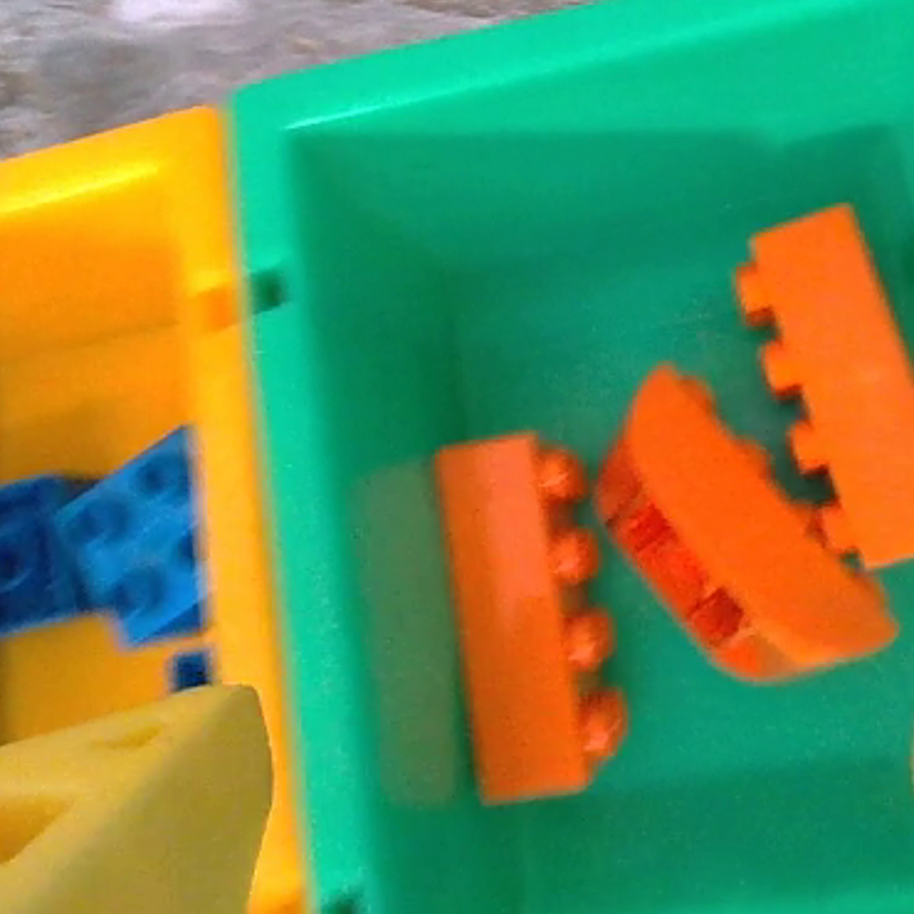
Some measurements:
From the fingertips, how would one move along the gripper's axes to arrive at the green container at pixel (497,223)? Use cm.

1.7 left, then 1.4 up, then 11.9 forward

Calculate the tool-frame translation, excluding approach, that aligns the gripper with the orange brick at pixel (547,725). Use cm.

0.7 left, then 5.9 down

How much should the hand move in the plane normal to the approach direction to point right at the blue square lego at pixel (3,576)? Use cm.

12.7 left, then 6.0 down

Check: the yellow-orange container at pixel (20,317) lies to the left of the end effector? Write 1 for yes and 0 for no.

1

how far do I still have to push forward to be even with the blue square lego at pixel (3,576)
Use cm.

10.0

